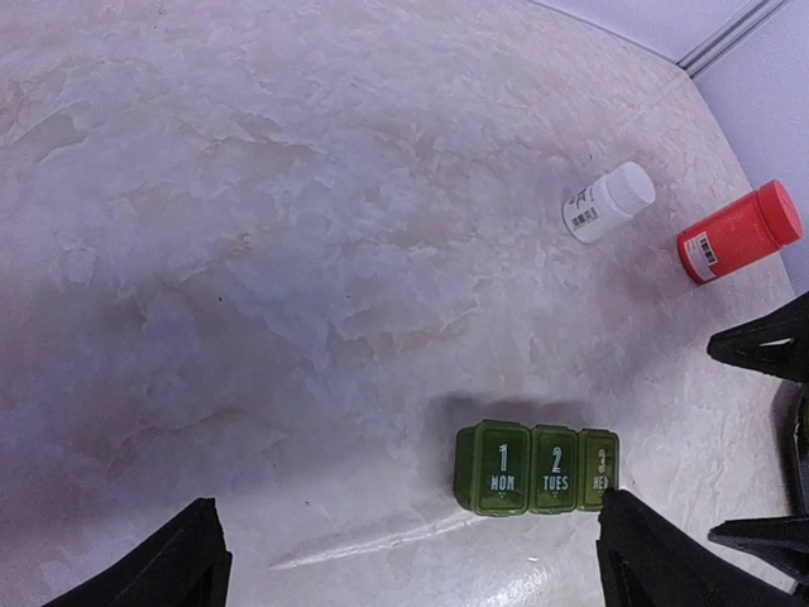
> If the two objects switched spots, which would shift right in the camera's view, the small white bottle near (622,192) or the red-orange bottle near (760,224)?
The small white bottle.
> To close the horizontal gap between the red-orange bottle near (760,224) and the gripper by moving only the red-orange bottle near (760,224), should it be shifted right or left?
Left.
